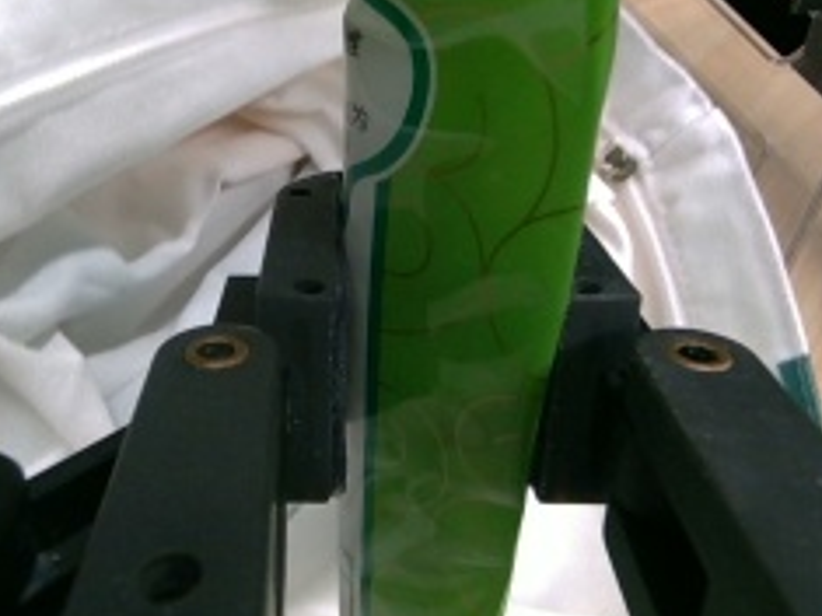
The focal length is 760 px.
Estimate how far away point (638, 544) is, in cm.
7.6
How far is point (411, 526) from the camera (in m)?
0.092
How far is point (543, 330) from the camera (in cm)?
8.0
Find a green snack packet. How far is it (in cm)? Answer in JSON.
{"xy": [480, 22], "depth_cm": 6.6}
